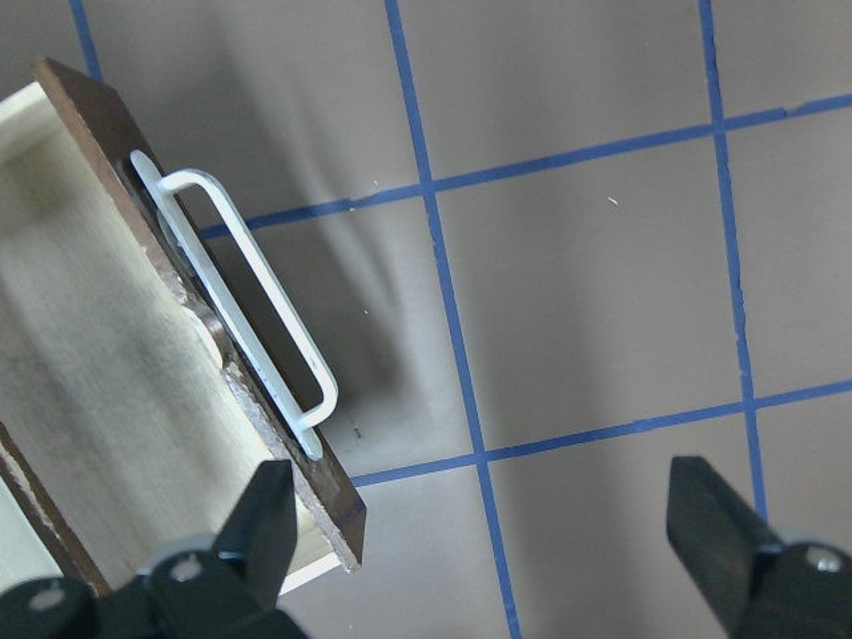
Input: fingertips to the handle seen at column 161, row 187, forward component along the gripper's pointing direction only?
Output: 20.1 cm.
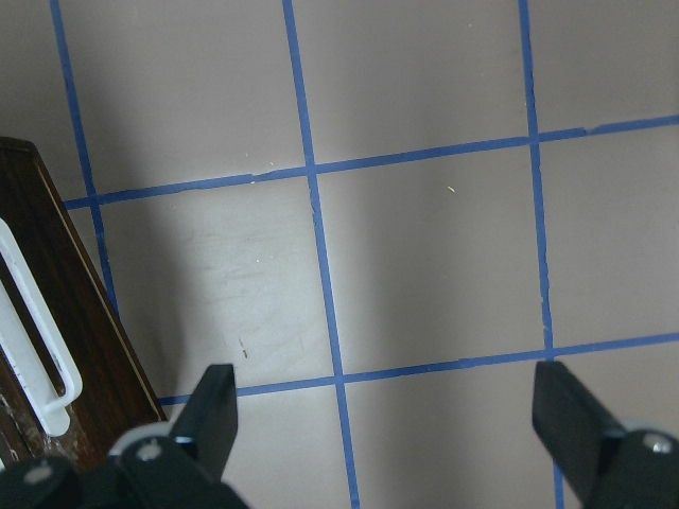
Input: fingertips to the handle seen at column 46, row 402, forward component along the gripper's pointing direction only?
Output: 20.5 cm.
